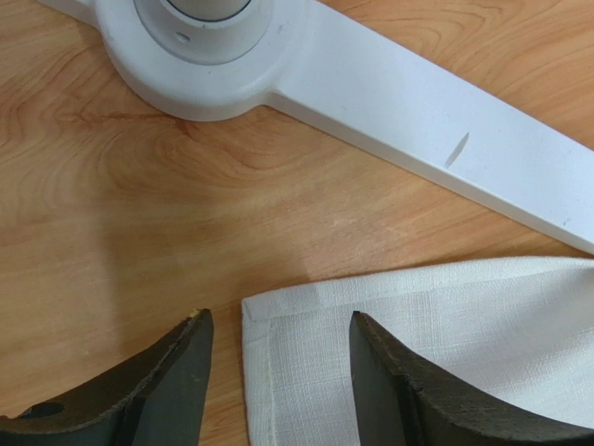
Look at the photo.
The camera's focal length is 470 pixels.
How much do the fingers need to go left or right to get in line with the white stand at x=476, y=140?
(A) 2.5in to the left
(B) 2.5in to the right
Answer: (B)
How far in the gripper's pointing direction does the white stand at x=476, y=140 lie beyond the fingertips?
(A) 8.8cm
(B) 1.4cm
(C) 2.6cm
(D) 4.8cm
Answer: (D)
